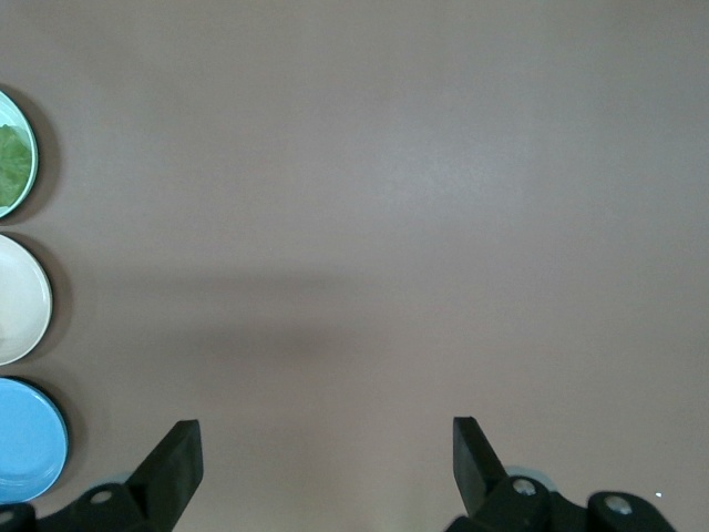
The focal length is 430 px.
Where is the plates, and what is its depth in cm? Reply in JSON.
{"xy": [23, 299], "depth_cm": 60.6}
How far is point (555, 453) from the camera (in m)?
0.643
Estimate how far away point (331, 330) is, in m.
0.625
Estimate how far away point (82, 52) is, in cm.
57.8
